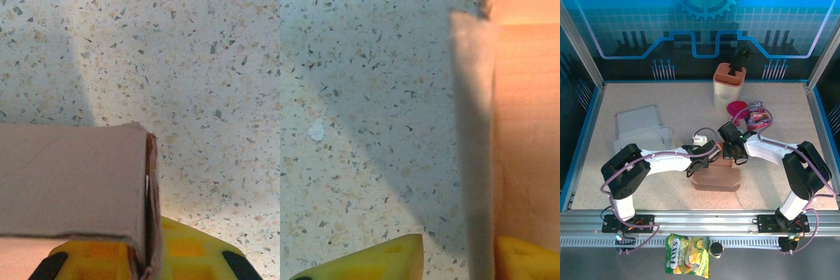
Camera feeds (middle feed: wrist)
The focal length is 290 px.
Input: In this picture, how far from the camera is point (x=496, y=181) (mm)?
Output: It's 103 mm away.
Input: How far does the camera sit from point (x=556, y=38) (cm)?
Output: That's 10.2 cm.
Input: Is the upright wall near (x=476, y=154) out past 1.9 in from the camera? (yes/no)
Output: Yes
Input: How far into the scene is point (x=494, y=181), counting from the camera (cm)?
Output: 10.3 cm.
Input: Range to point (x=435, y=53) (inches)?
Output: It's 5.1 in away.
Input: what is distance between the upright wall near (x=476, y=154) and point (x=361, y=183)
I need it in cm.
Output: Looks like 5.2 cm.
